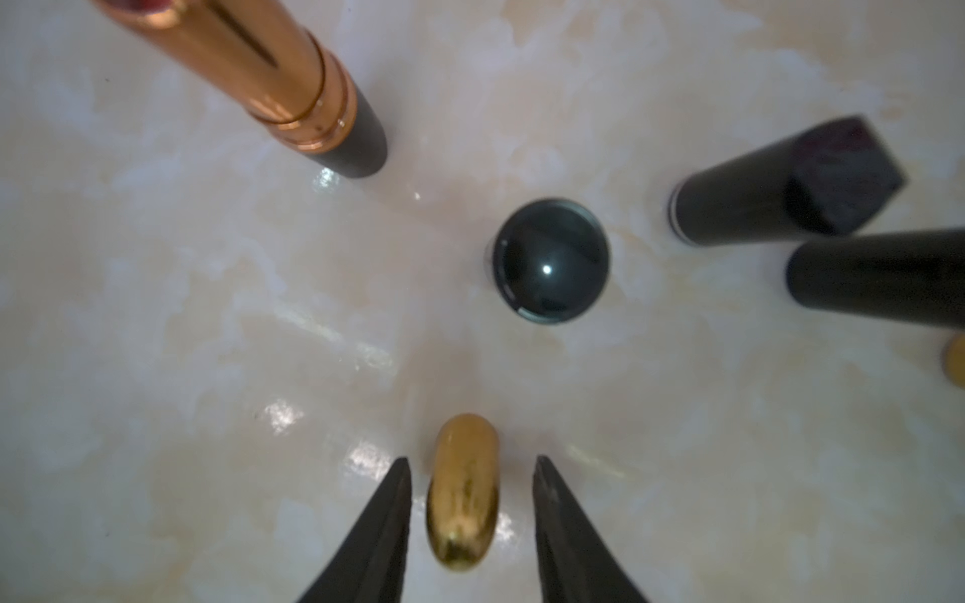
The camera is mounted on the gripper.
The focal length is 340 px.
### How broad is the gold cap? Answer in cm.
1.6 centimetres

